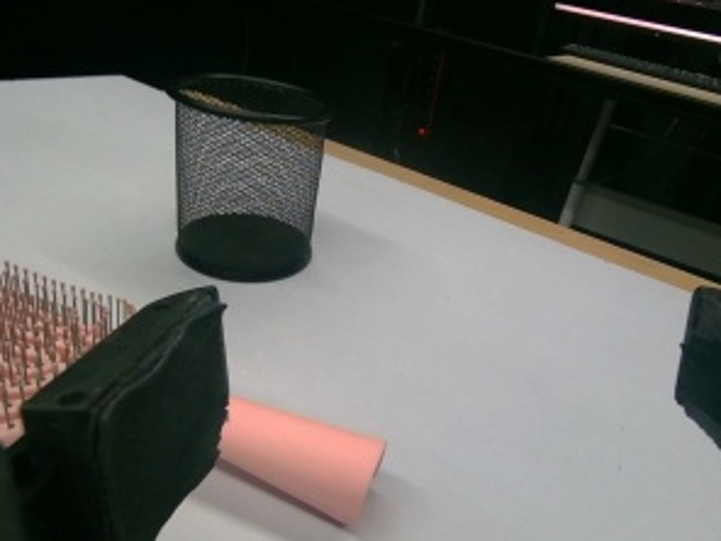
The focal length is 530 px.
Operator: Is the spot at (276, 213) further away from the camera than the spot at (481, 18)? Return a boolean.
Robot: False
Operator: How distant is the spot at (276, 213) from the spot at (683, 20)? Report lengths in m.
Robot: 1.53 meters
Operator: how far is it the spot at (671, 154) to the spot at (481, 18)
Report lengths in m.
Robot: 0.71 meters
Operator: Work out how far the spot at (671, 154) is from the camera's viewpoint. Report lengths in m.
Robot: 1.52 meters
